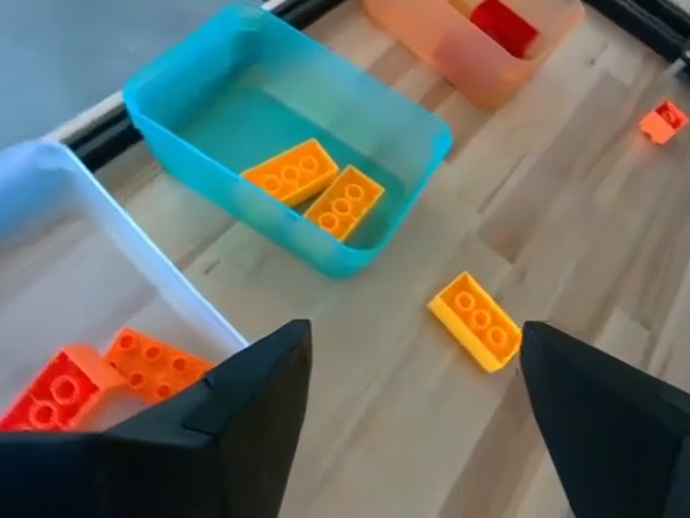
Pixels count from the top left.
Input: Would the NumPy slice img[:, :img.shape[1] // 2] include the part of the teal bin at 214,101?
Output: Yes.
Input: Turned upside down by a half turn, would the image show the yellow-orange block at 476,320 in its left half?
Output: Yes.
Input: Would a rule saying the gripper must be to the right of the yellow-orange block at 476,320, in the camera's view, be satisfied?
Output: No.
